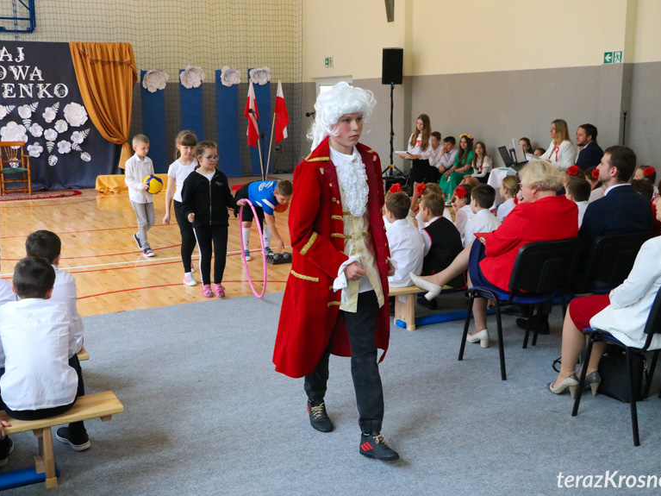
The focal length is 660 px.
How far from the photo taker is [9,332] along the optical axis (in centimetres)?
264

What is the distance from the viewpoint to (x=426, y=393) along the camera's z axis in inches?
142

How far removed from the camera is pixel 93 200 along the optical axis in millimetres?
11731

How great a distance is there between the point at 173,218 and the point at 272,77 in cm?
680

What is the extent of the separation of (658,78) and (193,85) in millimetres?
9399

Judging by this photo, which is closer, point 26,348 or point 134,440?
point 26,348

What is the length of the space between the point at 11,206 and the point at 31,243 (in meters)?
8.82

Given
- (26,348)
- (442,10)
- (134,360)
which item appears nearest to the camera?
(26,348)

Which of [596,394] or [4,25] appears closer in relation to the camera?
[596,394]

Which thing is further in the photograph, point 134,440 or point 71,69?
point 71,69

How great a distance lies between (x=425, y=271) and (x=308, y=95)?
11127 millimetres

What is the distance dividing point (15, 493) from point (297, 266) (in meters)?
1.48

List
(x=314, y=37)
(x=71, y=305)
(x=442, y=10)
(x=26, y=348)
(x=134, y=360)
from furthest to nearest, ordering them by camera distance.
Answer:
1. (x=314, y=37)
2. (x=442, y=10)
3. (x=134, y=360)
4. (x=71, y=305)
5. (x=26, y=348)

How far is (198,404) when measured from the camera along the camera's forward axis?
11.5 ft

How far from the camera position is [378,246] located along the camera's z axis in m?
2.90

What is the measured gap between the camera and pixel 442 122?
11662mm

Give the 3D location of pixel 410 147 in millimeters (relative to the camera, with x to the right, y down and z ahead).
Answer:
(1430, -1799, 11707)

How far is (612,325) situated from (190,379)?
2296mm

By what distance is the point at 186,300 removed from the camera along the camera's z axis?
5.50m

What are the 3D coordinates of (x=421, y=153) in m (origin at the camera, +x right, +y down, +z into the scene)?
(1.57, -1.61, 11.25)

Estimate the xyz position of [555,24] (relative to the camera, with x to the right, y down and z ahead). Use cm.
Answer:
(312, -310, 911)

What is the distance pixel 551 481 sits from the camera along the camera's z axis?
107 inches

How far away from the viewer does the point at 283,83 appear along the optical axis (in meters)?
15.5
